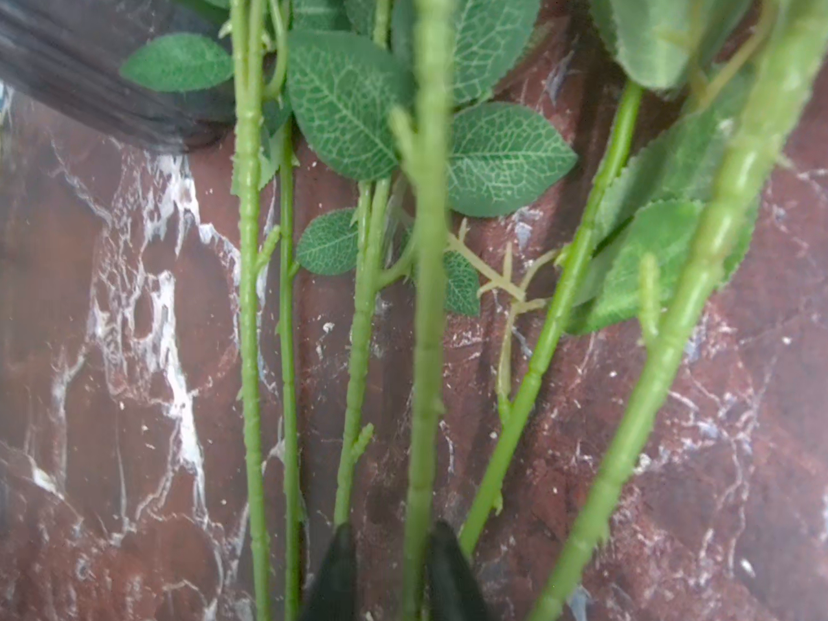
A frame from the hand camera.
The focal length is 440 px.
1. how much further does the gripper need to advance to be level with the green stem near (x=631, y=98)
around 5.7 centimetres
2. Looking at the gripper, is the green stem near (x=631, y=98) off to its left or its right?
right
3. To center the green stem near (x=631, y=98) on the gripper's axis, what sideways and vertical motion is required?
6.1 centimetres to the right; 7.9 centimetres up
